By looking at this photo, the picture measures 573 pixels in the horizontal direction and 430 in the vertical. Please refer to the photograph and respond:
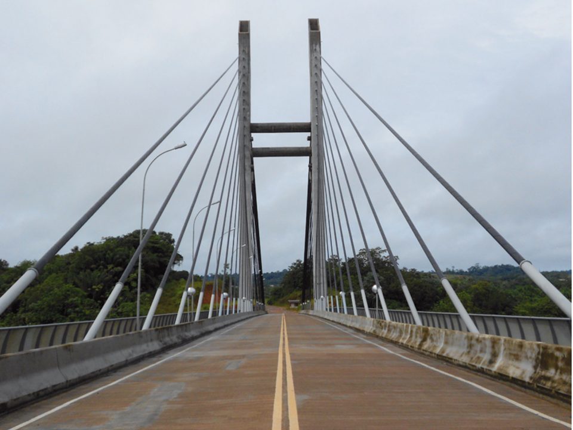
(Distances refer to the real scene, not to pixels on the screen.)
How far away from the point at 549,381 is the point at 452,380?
2.59 meters

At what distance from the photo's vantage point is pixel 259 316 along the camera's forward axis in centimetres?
7719

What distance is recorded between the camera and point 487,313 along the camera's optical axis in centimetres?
7875

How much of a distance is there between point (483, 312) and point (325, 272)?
2789 cm

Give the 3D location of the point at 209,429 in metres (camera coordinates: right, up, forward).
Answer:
(-0.96, -2.65, 7.84)

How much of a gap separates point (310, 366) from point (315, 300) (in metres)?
60.6

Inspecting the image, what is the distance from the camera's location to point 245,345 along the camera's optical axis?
77.7 feet

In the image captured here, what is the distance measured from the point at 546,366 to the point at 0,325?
6147cm

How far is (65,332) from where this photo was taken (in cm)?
2184

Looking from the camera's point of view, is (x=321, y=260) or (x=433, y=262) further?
(x=321, y=260)

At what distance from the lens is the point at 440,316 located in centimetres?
3225

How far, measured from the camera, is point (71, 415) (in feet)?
30.2

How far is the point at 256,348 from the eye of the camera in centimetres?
2189

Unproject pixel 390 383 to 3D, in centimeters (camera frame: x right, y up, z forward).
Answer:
(196, -319, 1196)

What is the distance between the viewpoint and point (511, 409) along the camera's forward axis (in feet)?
29.9

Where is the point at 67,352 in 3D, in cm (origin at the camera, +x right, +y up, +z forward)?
(-454, -284, 1310)

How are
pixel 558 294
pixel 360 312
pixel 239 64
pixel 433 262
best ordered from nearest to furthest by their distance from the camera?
pixel 558 294 < pixel 433 262 < pixel 239 64 < pixel 360 312

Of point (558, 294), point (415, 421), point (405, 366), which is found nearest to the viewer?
point (415, 421)

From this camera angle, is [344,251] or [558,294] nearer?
[558,294]

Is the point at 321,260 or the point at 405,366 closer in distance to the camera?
the point at 405,366

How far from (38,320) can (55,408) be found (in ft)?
206

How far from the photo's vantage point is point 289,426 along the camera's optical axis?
7738 millimetres

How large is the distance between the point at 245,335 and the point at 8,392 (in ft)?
69.3
